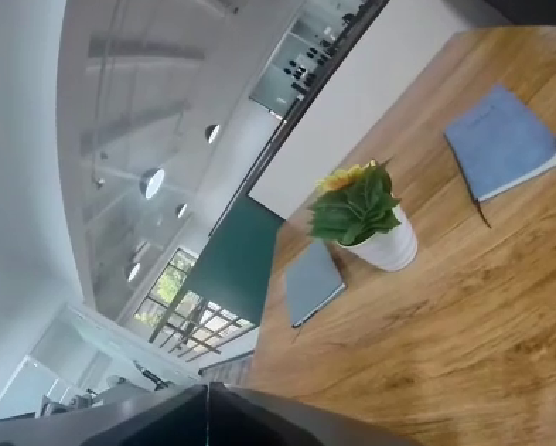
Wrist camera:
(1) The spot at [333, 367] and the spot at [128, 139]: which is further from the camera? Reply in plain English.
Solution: the spot at [128, 139]
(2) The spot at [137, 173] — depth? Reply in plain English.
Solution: It's about 3.79 m away.
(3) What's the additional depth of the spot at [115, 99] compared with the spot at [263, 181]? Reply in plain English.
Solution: Around 1.61 m, I think.
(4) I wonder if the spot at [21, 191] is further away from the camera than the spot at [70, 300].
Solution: No
